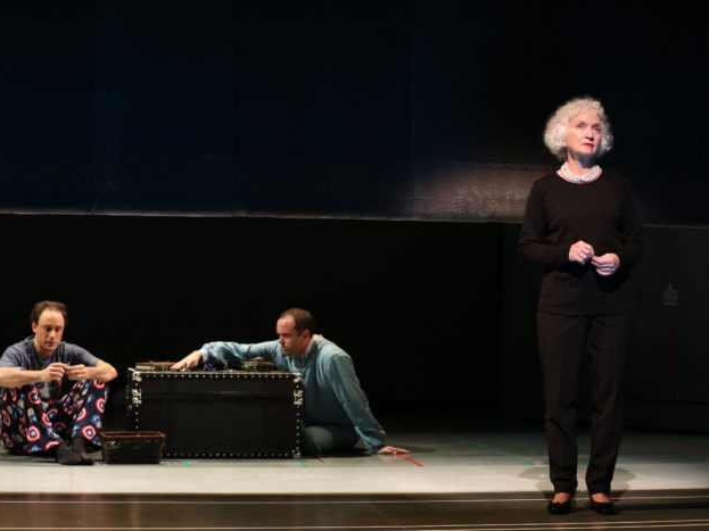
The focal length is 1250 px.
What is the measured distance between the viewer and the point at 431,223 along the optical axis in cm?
1114

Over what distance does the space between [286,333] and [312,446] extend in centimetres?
61

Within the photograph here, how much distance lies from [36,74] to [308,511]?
130 inches

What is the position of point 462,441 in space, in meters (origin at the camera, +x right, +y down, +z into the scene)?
(0.67, 1.09, 7.73)

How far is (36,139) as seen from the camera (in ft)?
22.2

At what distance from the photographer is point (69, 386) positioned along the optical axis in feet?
31.4

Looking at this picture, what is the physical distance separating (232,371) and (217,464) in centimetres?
53

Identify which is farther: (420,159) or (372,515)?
(420,159)

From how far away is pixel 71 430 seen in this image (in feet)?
21.3

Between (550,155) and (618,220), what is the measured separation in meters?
2.53

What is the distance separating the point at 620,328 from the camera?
4681 mm

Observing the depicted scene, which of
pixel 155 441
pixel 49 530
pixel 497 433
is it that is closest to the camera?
pixel 49 530

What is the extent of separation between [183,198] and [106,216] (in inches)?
171

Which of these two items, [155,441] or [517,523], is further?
[155,441]

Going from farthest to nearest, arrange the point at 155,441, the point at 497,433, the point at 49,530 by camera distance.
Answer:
the point at 497,433 > the point at 155,441 > the point at 49,530

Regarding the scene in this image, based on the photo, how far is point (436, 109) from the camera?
7104mm

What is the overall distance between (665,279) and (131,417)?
4.16 m

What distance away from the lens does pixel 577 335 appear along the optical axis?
470 cm

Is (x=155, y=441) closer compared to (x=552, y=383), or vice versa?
(x=552, y=383)

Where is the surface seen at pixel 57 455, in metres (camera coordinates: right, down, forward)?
(-1.47, 0.94, 6.15)

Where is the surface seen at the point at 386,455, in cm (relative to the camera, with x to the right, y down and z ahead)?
(17, 102, 673)

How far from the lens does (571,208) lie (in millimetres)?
4725

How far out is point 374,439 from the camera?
21.9ft
